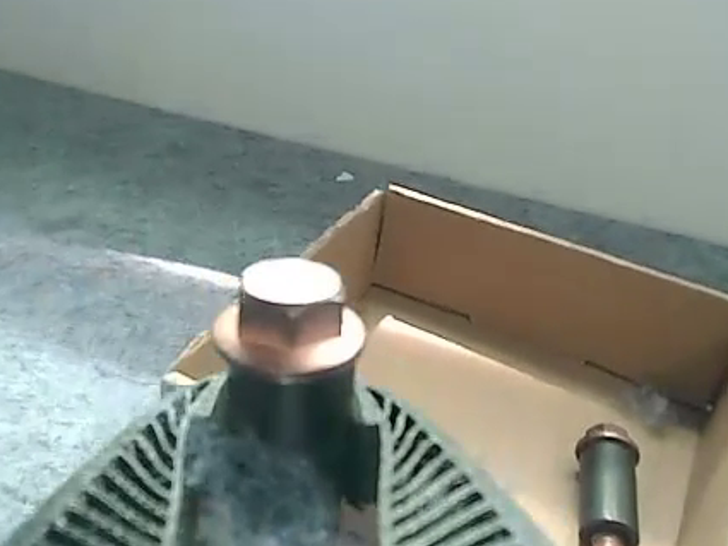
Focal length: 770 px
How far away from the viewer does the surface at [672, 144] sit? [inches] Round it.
16 in
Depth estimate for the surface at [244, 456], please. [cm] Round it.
11 cm
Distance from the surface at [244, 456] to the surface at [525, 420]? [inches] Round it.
8 in
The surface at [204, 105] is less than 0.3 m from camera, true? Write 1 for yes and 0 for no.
0
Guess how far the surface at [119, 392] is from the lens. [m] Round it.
0.29 m
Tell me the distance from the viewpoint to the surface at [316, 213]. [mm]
419 mm
